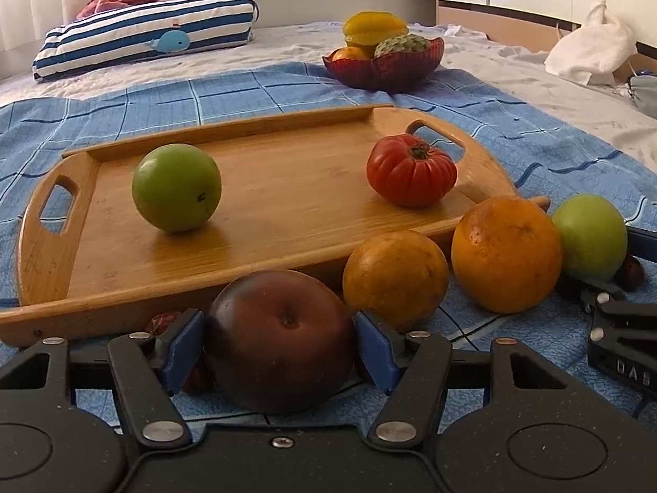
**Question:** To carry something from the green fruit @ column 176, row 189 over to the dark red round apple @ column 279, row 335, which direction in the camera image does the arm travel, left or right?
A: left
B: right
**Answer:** B

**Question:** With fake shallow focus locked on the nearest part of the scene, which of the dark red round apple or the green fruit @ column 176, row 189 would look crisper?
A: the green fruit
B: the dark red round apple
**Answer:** B

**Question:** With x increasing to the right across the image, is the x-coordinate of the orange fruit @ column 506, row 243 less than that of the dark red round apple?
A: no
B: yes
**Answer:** A

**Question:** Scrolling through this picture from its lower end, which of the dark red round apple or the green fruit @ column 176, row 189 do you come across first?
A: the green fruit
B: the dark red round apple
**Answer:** B

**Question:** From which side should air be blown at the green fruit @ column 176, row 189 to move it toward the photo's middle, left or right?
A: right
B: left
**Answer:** B

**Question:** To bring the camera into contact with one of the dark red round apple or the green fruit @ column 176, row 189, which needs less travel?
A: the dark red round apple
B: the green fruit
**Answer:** A

